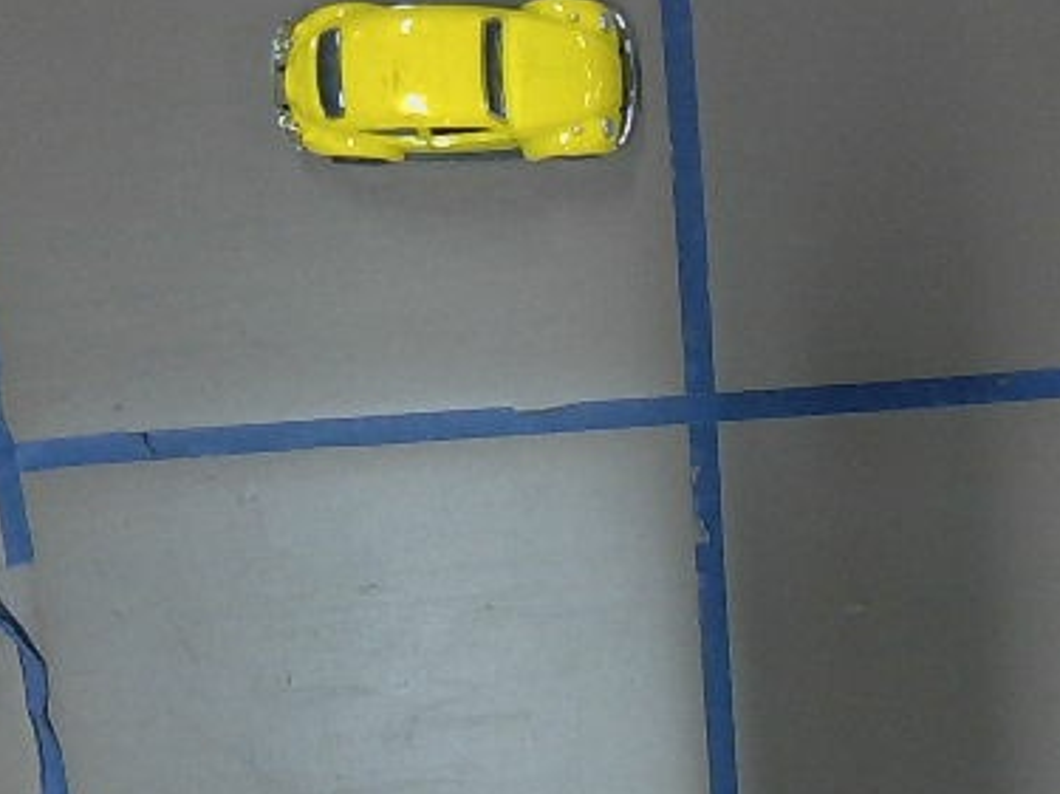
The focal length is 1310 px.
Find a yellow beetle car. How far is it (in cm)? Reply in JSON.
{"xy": [380, 83], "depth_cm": 39.8}
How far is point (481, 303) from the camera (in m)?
0.440
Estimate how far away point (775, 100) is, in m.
0.427
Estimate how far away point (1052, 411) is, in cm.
44.6
